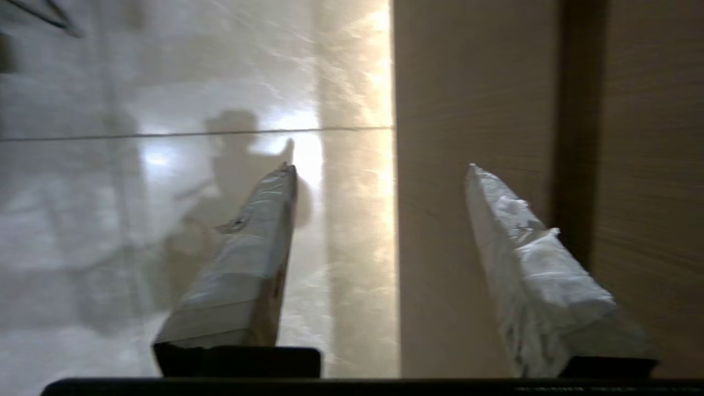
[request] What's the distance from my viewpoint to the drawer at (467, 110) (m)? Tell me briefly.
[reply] 0.259 m, roughly.
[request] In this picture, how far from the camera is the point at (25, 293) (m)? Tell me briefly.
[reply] The point at (25, 293) sits about 0.563 m away.
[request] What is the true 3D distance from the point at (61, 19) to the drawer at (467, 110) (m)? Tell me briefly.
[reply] Straight line: 0.604 m.
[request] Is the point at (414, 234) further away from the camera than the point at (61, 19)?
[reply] No.
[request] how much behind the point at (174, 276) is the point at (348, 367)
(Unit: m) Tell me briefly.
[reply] Something like 0.097 m.
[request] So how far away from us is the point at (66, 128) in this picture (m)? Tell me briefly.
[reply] About 0.540 m.
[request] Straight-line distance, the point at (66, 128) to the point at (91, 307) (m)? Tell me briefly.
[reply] I'd say 0.292 m.
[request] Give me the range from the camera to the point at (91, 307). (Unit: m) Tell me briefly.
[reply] The point at (91, 307) sits about 0.586 m away.
